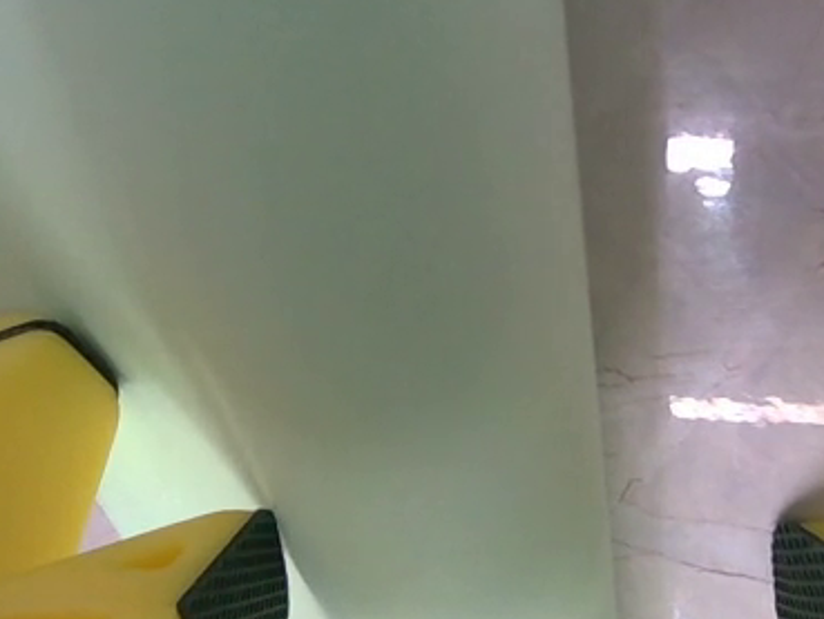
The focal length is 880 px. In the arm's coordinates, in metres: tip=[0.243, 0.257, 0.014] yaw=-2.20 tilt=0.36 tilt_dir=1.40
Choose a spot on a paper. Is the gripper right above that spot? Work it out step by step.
Paper: at (266, 86)
Where the gripper would land: (548, 521)
Gap right in the image ≈ -0.025 m
Gap up in the image ≈ 0.049 m
Image right, in the arm's axes = (cos(yaw), sin(yaw)) = (cos(-2.20), sin(-2.20)) = (-0.589, -0.808)
Image up, in the arm's axes = (-sin(yaw), cos(yaw)) = (0.808, -0.589)
Move = gap right · image right + gap up · image up = -0.025 · (-0.589, -0.808) + 0.049 · (0.808, -0.589) = (0.054, -0.009) m
New position = tip + move = (0.243, 0.257) + (0.054, -0.009) = (0.297, 0.248) m
Length of the move = √(0.054² + (-0.009)²) = 0.055 m
Lined up (within 0.02 m)? 0.055 ≥ 0.02, so no
